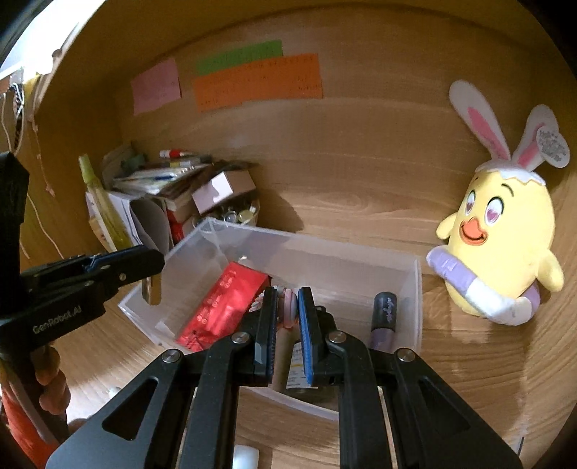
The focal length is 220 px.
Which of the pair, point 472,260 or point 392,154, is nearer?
point 472,260

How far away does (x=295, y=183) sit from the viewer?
13.20 inches

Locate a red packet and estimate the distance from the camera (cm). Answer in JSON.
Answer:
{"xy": [219, 306], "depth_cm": 23.7}

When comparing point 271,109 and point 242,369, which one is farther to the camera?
point 271,109

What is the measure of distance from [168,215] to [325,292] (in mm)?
260

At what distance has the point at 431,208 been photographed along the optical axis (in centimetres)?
27.6

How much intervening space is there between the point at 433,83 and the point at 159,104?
45.0 centimetres

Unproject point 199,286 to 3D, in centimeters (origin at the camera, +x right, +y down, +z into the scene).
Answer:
(-11.0, 6.1, 27.1)

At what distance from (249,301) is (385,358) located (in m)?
0.187

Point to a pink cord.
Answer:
[287,306]

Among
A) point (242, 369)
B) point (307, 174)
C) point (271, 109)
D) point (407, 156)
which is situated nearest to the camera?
point (242, 369)

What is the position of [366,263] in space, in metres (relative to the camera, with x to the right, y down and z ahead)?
(0.086, 0.025, 0.222)

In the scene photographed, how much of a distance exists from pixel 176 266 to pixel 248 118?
0.756 ft

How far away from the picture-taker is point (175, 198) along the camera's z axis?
0.994ft

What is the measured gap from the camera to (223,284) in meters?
0.255

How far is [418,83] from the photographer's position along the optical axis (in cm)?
18.6

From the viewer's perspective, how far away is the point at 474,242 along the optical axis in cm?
16.4

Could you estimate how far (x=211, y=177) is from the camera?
0.299 metres

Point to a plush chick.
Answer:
(505,234)

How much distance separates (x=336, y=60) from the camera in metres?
0.206
